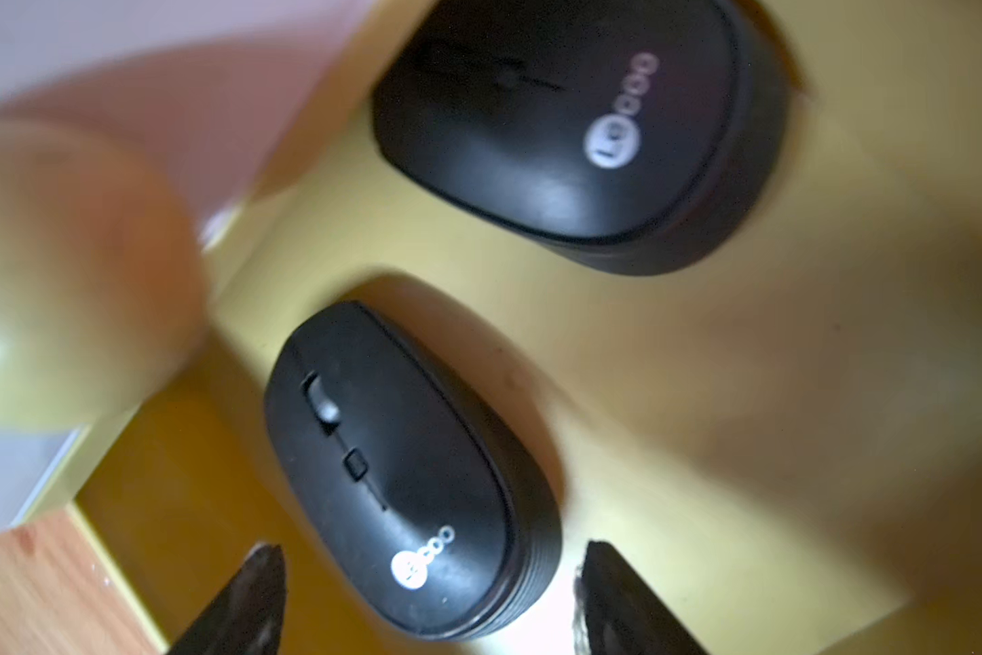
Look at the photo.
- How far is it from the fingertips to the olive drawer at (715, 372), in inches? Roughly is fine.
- 3 inches.
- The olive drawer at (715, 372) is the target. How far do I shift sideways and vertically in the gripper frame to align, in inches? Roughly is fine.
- Right 3 inches; up 1 inch.
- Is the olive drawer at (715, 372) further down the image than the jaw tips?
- No.
